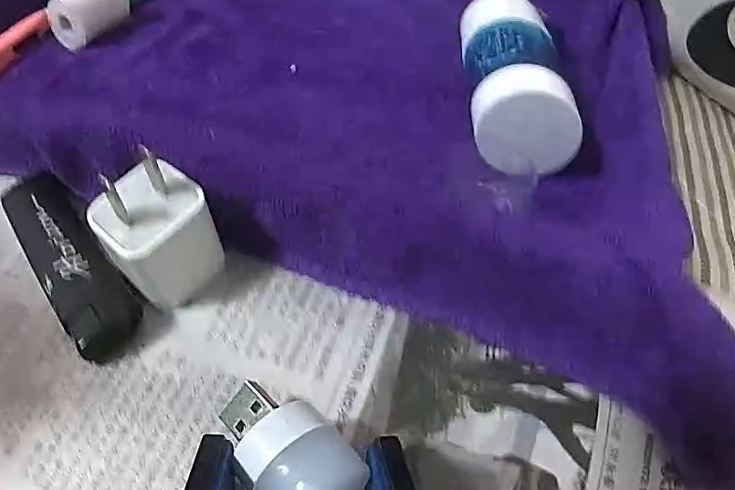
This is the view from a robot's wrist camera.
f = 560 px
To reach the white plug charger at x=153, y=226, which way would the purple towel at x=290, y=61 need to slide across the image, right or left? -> left
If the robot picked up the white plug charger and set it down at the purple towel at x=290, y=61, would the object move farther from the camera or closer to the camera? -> farther
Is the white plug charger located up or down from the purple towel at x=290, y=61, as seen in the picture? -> down
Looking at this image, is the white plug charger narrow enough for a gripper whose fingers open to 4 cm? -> yes
